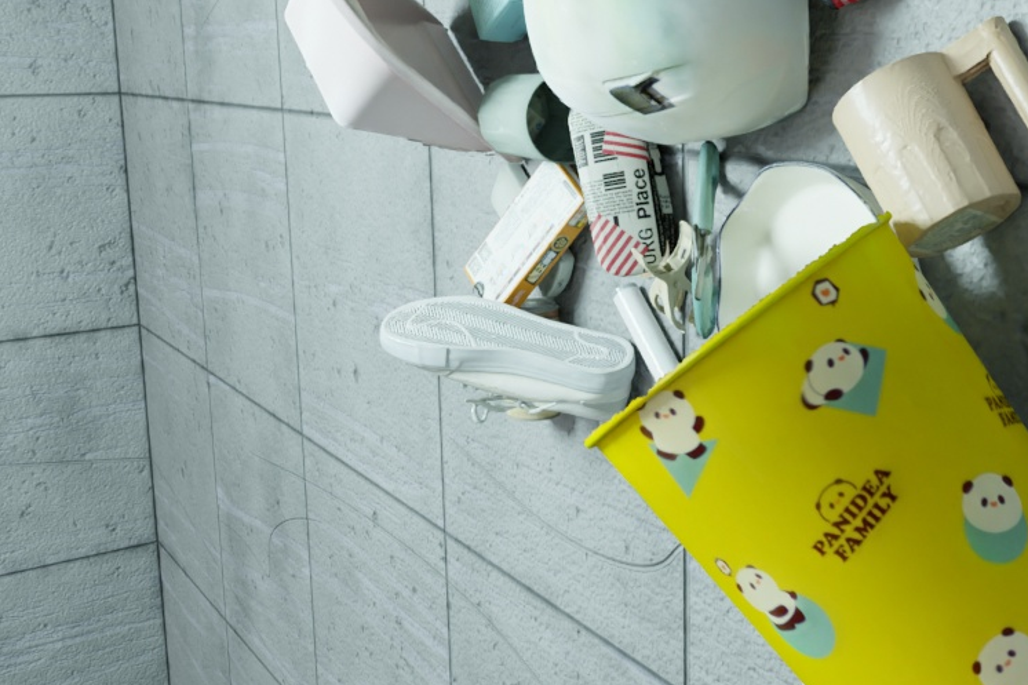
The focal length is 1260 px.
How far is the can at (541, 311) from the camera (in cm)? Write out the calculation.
Opposite edges: (548, 296), (531, 420)
True span parallel to the image plane ≈ 12.6 cm
Span in the image = sqrt((548 - 531)^2 + (420 - 296)^2) = 125 px
Depth = focal length * true span / span in the image = 1260 * 12.6 / 125 = 127.0 cm
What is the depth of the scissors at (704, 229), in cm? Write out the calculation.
Opposite edges: (708, 141), (699, 337)
True span parallel to the image plane ≈ 15.4 cm
Span in the image = sqrt((708 - 699)^2 + (337 - 141)^2) = 196 px
Depth = focal length * true span / span in the image = 1260 * 15.4 / 196 = 99.0 cm
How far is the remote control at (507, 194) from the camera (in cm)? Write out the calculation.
Opposite edges: (504, 161), (560, 296)
True span parallel to the image plane ≈ 14.8 cm
Span in the image = sqrt((560 - 504)^2 + (296 - 161)^2) = 146 px
Depth = focal length * true span / span in the image = 1260 * 14.8 / 146 = 127.7 cm
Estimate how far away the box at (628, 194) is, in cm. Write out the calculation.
Opposite edges: (578, 113), (616, 276)
True span parallel to the image plane ≈ 14.3 cm
Span in the image = sqrt((616 - 578)^2 + (276 - 113)^2) = 167 px
Depth = focal length * true span / span in the image = 1260 * 14.3 / 167 = 107.9 cm
